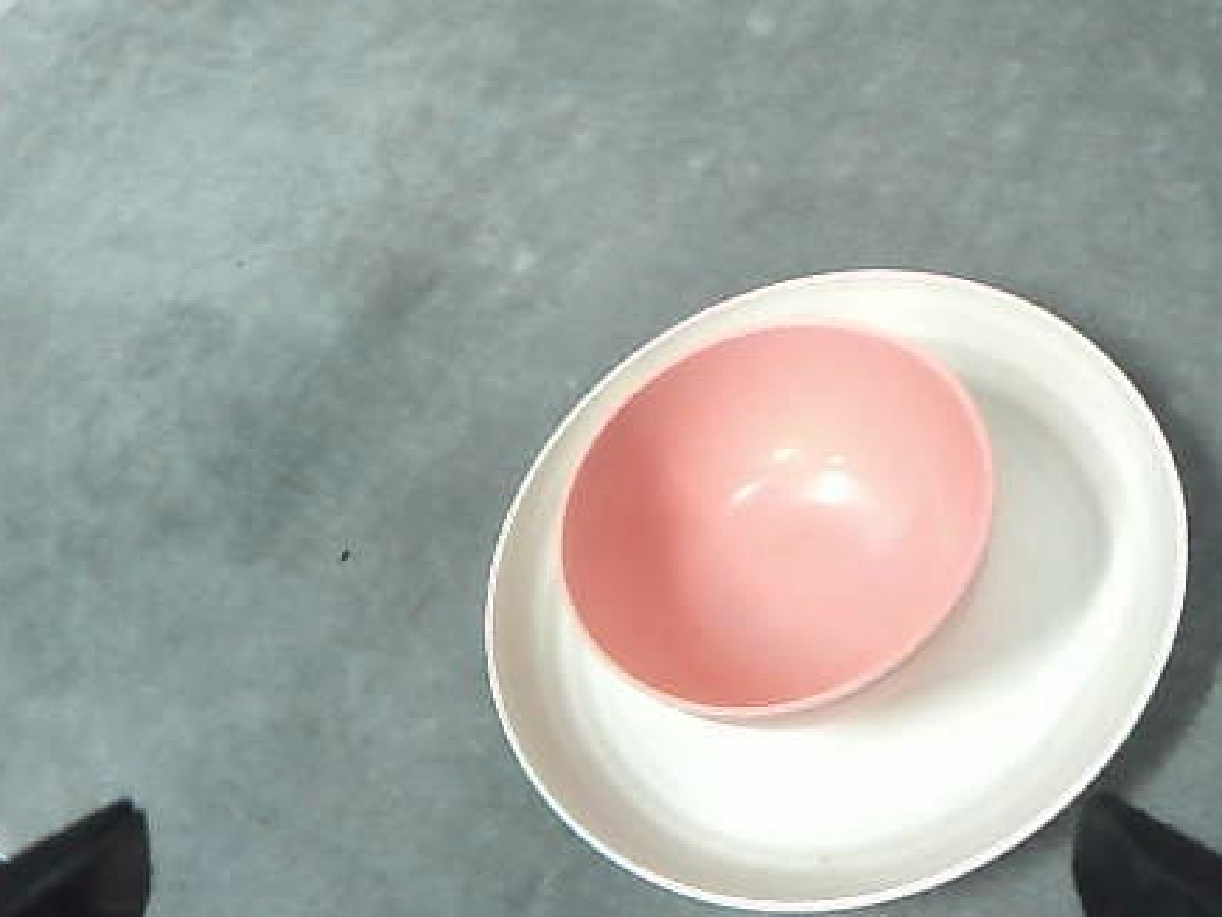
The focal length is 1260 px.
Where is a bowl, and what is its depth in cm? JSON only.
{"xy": [777, 511], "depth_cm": 39.6}
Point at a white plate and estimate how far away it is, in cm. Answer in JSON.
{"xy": [873, 797], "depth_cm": 34.2}
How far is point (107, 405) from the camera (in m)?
0.558
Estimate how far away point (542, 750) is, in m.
0.371
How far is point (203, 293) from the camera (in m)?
0.569
